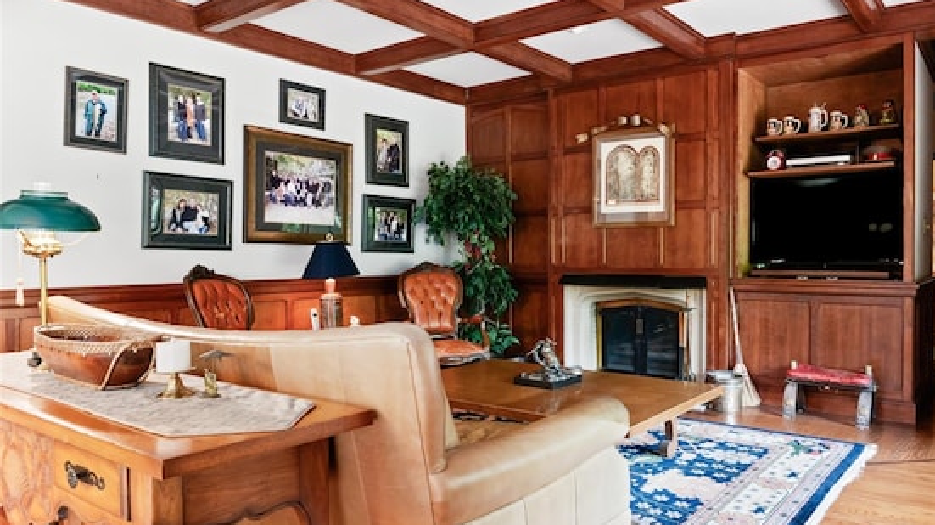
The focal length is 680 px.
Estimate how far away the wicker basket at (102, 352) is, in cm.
177.6
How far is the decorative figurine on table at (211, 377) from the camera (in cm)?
168.0
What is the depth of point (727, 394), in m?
4.941
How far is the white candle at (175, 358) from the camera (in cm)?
166.9
